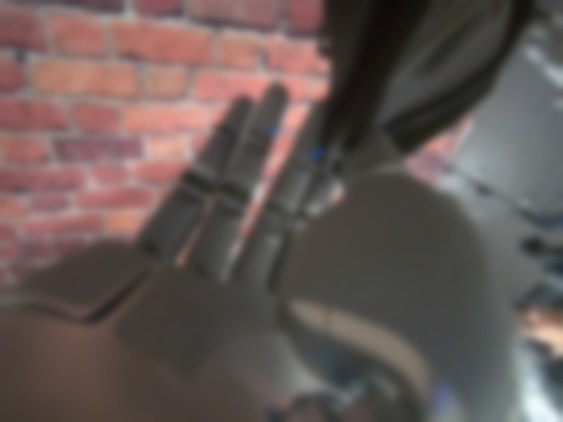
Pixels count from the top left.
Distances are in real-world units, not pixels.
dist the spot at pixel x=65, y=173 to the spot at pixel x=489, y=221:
88.2 in
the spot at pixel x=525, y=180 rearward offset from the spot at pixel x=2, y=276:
37.2 in
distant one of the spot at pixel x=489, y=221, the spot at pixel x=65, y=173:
the spot at pixel x=489, y=221
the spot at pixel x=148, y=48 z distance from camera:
19.9 in
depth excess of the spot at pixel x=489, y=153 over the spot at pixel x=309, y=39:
46.0 in
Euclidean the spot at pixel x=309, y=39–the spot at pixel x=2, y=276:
39.4 in
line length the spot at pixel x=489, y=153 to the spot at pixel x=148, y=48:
79.6 in
